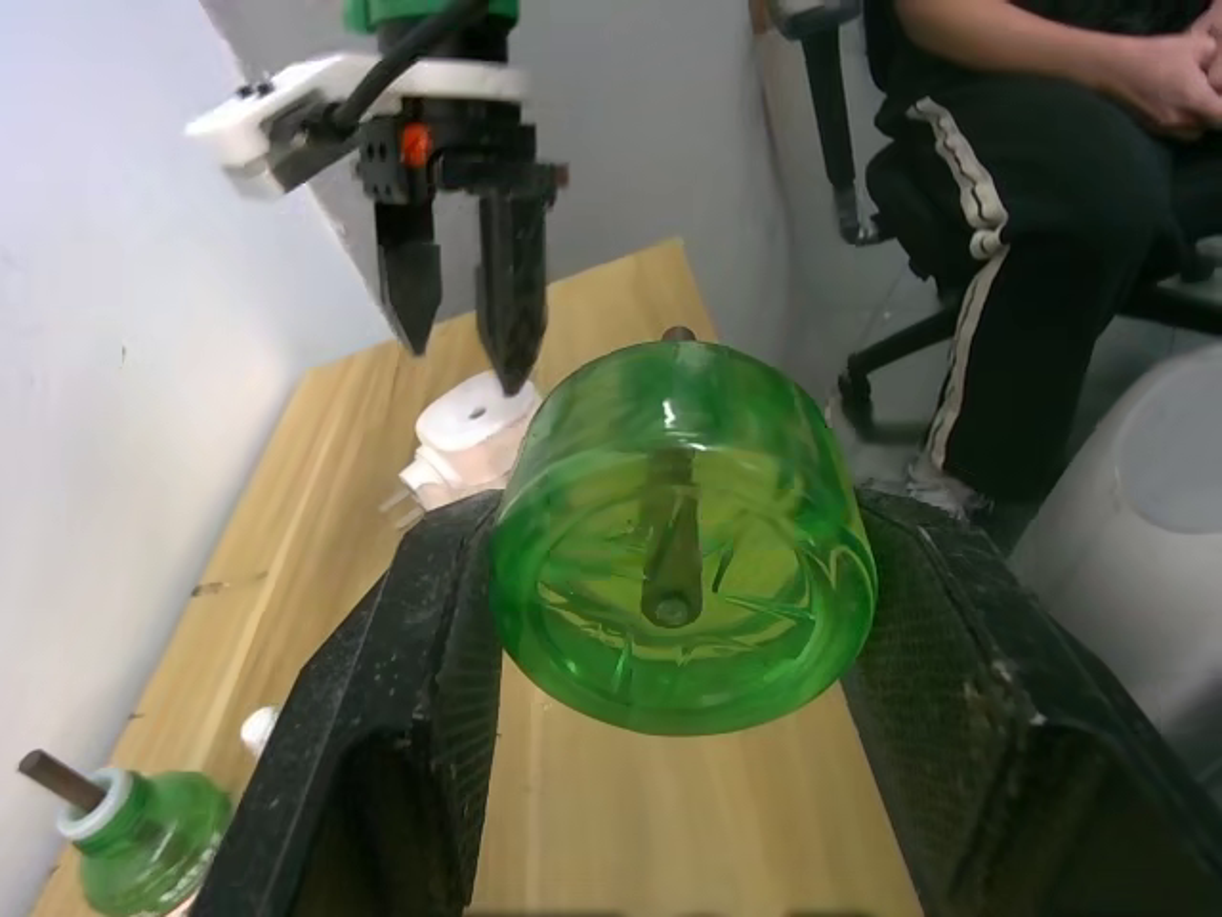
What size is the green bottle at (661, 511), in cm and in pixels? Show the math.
True size ~ 4.6 cm
Opposite edges: (615, 354), (725, 730)
Apparent size = sqrt((725 - 615)**2 + (730 - 354)**2) = 392 px
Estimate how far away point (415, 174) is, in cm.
23.5
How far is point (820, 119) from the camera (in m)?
0.846
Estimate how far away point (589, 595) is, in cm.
8.2
